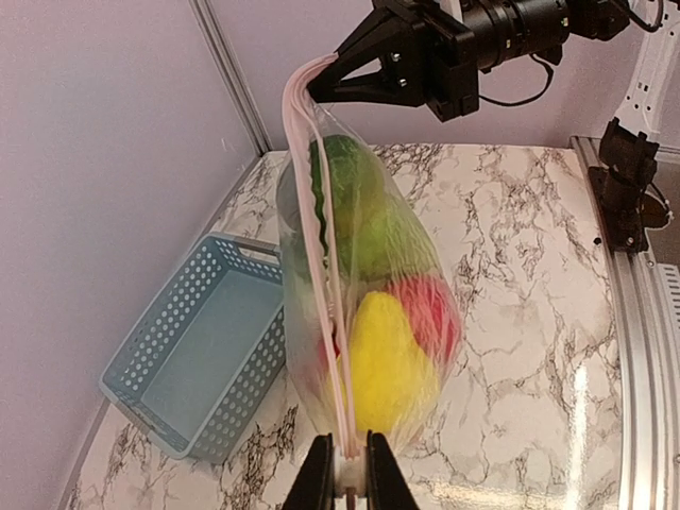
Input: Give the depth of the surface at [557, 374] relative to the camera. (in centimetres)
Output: It's roughly 35.0 cm from the lens.
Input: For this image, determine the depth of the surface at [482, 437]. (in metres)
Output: It's 0.333 m away.
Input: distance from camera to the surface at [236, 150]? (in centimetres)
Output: Approximately 79.9 cm.
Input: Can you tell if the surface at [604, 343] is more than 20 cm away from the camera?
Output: Yes.
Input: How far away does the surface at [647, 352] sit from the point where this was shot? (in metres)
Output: The camera is 0.323 m from the surface at [647, 352].
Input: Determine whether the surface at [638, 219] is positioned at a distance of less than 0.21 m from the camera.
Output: No.
